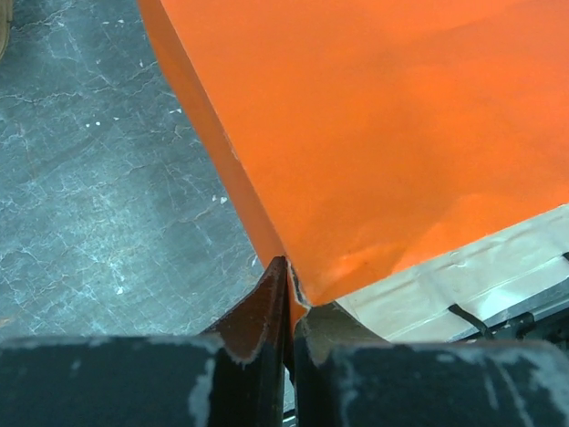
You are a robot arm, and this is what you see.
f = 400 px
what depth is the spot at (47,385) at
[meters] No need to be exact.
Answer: Its depth is about 0.03 m.
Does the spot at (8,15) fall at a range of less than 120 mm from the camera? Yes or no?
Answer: No.
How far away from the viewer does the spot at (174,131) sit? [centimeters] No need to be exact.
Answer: Its depth is about 31 cm.
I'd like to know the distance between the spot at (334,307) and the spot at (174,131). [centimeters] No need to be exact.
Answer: I'd say 25 cm.
